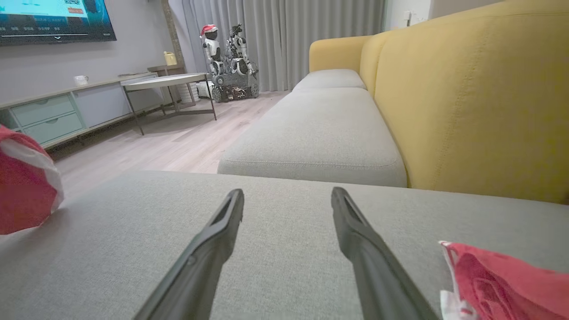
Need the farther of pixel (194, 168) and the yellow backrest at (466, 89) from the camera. Pixel (194, 168) is deeper.
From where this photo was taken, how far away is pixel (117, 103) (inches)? Around 84.1 inches.
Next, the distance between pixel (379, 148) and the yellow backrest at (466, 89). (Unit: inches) Straight line: 9.8 inches.
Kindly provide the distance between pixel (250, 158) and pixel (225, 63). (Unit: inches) roughly 129.4 inches
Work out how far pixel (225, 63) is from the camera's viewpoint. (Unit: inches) It's about 131.6 inches away.
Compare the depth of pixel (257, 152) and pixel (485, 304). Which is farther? pixel (257, 152)
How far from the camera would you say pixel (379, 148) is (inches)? 24.6 inches from the camera.
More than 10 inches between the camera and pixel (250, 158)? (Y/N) Y.
